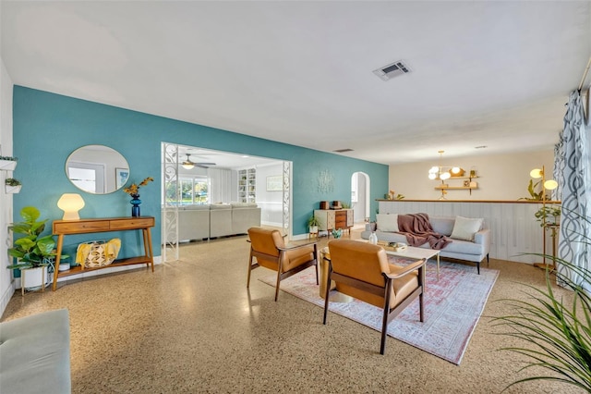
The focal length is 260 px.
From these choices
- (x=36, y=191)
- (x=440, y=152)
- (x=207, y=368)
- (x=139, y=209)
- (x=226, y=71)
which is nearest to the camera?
(x=207, y=368)

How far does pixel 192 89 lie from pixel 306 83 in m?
1.42

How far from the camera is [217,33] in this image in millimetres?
2189

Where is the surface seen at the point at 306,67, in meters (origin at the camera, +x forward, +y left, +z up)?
(2.69, -0.11, 1.34)

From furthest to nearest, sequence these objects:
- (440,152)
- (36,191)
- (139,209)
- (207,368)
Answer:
1. (440,152)
2. (139,209)
3. (36,191)
4. (207,368)

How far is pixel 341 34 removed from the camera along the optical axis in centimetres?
218

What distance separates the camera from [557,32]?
213cm

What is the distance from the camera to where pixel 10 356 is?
1.15m

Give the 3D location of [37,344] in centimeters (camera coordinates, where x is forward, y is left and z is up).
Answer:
(124, 124, -71)

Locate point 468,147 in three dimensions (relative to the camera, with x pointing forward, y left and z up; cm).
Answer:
(683, -455, 130)

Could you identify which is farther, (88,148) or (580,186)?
(88,148)

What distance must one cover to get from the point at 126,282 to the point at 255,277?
1.71m

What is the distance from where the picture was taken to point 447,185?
29.9 feet

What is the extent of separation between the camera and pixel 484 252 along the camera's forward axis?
3.93 m

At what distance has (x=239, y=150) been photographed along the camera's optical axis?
543cm

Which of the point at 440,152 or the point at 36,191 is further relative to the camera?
the point at 440,152

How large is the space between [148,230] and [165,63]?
8.07 ft

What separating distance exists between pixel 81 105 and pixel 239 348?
383 cm

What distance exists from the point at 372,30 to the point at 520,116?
3719 millimetres

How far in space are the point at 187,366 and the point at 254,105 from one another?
3.18 m

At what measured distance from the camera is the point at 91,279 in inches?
141

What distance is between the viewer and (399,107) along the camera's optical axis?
385cm

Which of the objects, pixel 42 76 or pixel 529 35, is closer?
pixel 529 35
